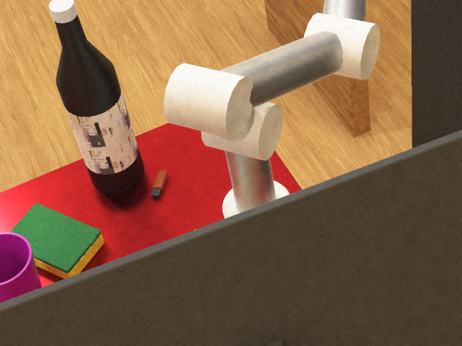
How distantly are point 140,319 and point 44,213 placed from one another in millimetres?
595

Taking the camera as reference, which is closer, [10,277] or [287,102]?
[10,277]

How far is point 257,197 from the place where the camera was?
4.065 feet

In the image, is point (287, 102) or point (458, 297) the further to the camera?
point (287, 102)

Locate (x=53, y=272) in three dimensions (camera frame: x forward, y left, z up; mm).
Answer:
(1294, 228, -129)

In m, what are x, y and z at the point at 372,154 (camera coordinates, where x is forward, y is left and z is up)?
(2.630, -0.371, 0.048)

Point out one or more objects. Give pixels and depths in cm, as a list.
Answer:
- plug (159, 183): 136.5 cm

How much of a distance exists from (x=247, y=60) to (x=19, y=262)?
390 mm

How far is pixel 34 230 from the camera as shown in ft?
4.33

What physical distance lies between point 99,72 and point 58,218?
215mm

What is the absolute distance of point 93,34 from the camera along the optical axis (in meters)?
3.12

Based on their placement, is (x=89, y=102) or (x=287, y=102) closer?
(x=89, y=102)

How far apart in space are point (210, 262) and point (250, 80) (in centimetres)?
37.2

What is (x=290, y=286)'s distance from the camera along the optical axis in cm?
81.3

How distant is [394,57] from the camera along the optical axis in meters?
2.87

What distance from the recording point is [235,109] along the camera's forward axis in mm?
1057

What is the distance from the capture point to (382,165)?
29.56 inches

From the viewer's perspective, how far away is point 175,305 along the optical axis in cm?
77.7
